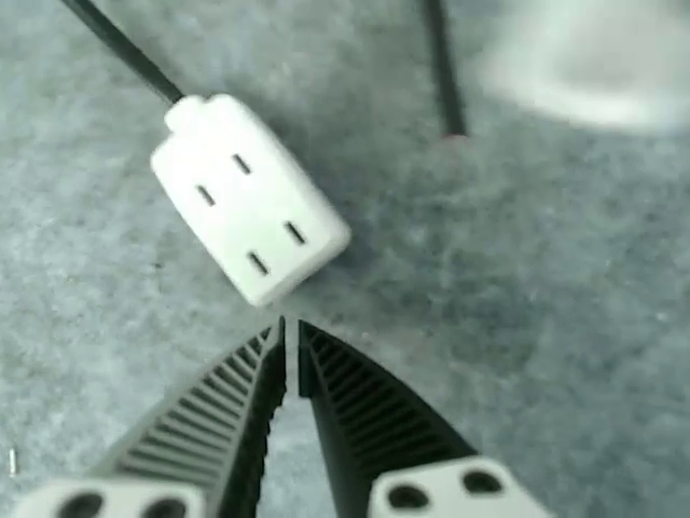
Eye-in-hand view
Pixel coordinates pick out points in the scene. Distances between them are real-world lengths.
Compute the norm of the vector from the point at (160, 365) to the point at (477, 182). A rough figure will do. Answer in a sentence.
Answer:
The vector from the point at (160, 365) to the point at (477, 182) has a length of 11 centimeters.
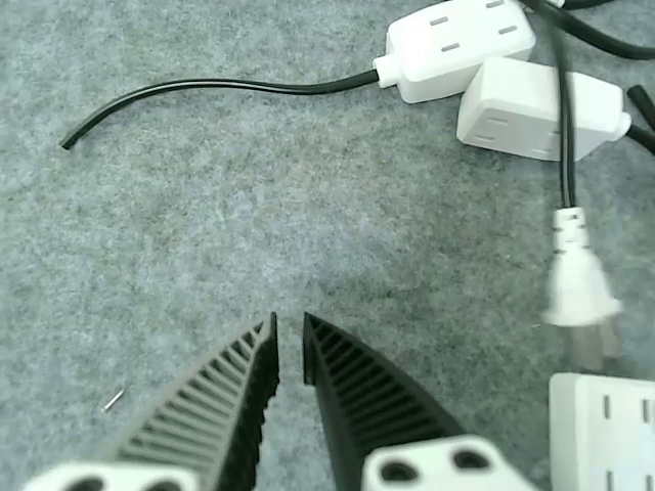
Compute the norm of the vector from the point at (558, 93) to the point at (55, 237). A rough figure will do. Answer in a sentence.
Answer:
The vector from the point at (558, 93) to the point at (55, 237) has a length of 19 centimeters.
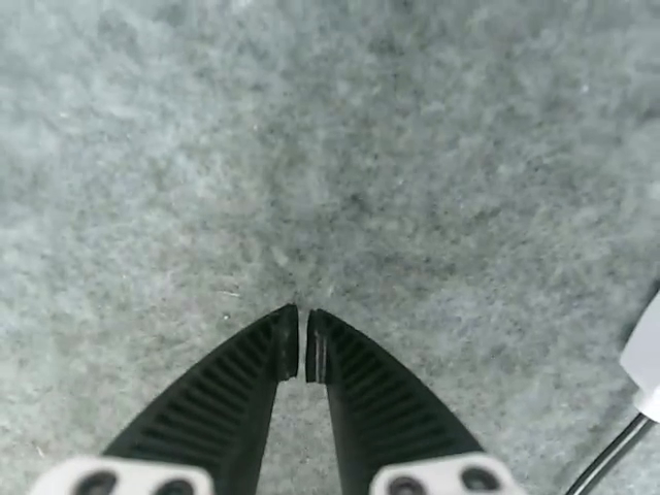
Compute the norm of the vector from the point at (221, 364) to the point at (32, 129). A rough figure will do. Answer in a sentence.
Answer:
The vector from the point at (221, 364) to the point at (32, 129) has a length of 7 centimeters.
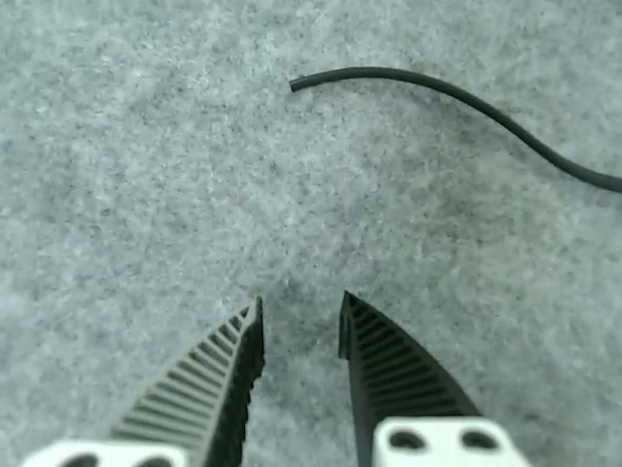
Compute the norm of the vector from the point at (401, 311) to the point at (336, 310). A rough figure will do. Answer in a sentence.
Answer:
The vector from the point at (401, 311) to the point at (336, 310) has a length of 2 centimeters.
